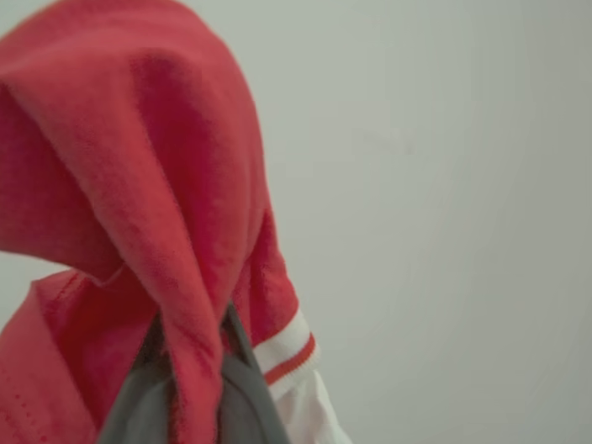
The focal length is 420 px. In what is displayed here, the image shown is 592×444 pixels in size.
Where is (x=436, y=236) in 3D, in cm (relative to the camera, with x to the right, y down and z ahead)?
(15.1, 1.8, 50.0)

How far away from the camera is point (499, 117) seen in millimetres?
495

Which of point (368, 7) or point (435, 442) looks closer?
point (368, 7)

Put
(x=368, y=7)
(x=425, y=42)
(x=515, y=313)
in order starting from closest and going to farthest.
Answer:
(x=368, y=7) < (x=425, y=42) < (x=515, y=313)

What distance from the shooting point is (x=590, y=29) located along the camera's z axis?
1.728ft

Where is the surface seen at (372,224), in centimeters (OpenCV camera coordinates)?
(7.7, 0.3, 46.4)

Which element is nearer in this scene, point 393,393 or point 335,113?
point 335,113

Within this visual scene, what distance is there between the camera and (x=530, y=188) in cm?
54.0

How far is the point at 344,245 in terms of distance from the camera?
0.46 metres

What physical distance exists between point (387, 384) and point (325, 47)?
0.38 metres

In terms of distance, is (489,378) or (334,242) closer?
(334,242)

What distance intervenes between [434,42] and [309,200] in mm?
178

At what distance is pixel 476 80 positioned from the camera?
46.9cm

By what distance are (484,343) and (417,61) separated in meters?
0.35

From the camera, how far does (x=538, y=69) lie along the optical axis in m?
0.50

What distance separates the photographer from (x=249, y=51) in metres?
0.33

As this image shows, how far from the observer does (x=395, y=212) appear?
1.551ft

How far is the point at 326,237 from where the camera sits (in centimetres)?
44.9

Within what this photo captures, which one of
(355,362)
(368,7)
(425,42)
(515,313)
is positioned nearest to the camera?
(368,7)

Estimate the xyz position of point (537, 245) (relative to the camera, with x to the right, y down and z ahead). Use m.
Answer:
(0.288, 0.031, 0.564)

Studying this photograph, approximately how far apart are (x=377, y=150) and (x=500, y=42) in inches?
6.45

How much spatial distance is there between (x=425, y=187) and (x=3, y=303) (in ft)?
1.40

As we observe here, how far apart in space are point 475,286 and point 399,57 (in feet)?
0.93
